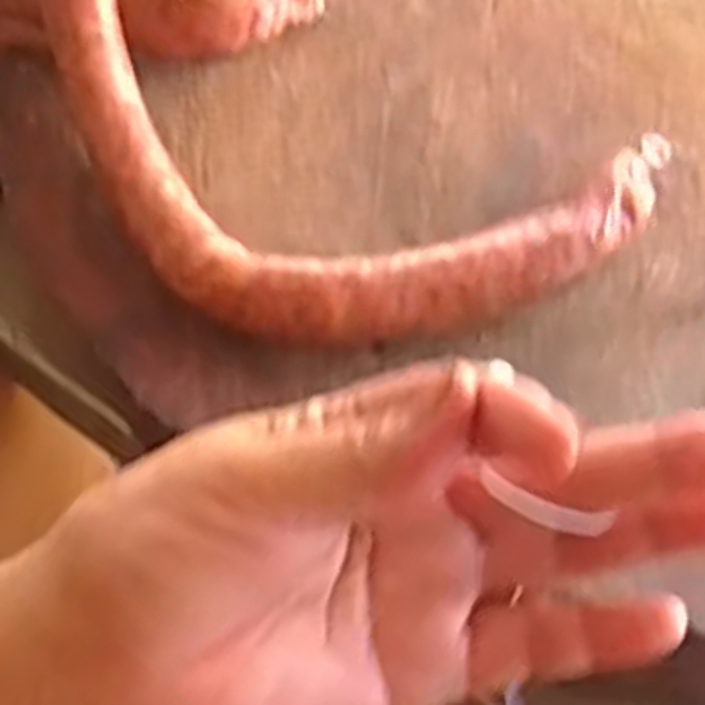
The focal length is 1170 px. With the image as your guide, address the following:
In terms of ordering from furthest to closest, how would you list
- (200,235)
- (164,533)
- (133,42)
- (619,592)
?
(133,42) → (200,235) → (619,592) → (164,533)

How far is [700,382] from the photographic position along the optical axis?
1.438 feet

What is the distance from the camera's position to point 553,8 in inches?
20.47

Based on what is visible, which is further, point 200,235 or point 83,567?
point 200,235

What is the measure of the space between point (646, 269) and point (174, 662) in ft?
0.880

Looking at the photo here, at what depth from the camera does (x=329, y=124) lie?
47.8 cm

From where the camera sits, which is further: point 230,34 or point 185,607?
point 230,34

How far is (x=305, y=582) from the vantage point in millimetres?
279

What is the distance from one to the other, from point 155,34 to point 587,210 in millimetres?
183

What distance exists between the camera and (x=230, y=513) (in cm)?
25.7

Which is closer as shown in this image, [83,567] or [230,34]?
[83,567]

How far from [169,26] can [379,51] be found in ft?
0.305

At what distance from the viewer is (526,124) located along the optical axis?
48.6 cm

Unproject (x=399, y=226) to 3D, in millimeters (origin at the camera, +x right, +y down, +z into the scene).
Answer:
(18, -49, 459)

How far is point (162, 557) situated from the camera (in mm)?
256

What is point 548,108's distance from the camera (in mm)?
492

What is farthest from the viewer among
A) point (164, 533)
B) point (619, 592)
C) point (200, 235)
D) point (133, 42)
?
point (133, 42)

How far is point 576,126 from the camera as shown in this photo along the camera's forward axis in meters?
0.488

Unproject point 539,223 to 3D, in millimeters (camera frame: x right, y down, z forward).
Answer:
(68, -48, 435)

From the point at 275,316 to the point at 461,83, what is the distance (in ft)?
0.489

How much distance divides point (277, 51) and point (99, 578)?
293 millimetres

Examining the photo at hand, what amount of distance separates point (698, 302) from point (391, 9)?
0.593 feet

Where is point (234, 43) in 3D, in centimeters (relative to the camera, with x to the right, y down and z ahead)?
(-4.9, -12.7, 47.2)
